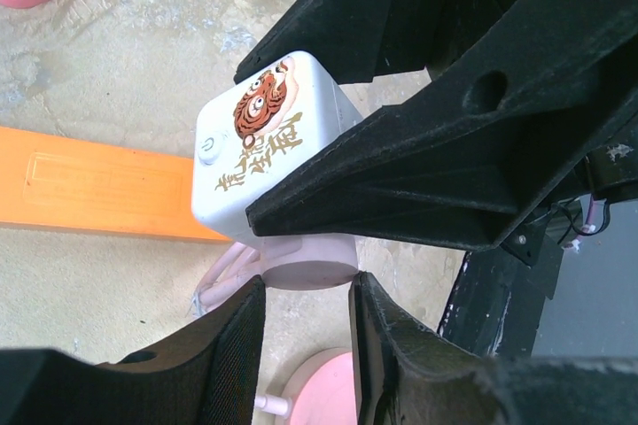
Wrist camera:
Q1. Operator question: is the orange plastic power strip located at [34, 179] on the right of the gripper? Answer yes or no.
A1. no

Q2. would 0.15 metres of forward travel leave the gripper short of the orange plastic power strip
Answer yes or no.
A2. no

